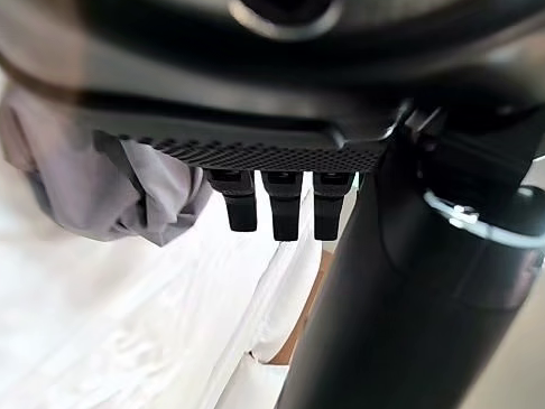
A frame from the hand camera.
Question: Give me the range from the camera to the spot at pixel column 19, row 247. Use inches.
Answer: 9.4 in

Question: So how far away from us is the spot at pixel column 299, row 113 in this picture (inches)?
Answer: 2.6 in

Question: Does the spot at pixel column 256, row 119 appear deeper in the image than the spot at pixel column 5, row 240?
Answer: Nope

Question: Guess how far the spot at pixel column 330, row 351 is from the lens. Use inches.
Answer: 2.8 in

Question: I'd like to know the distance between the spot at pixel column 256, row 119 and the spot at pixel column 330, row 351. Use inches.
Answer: 2.0 in

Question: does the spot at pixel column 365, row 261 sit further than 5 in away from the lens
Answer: Nope

